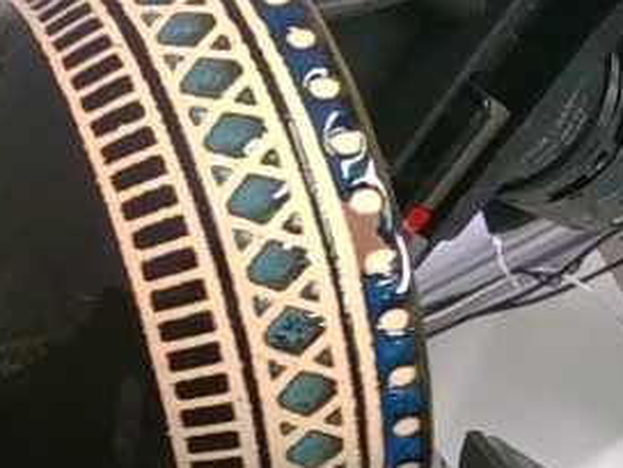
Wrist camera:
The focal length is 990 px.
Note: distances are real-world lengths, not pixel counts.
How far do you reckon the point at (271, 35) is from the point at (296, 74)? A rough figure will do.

Estimated: 6 millimetres.

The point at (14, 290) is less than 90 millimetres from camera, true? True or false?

False

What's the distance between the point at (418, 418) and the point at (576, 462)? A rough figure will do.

I'd say 1127 millimetres.

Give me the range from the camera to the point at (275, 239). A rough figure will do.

About 113 millimetres.

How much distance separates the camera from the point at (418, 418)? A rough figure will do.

I'd estimate 122 millimetres.

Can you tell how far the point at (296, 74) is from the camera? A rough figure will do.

118 millimetres, roughly.

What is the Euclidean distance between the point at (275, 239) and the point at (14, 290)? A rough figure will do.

I'd say 33 millimetres.

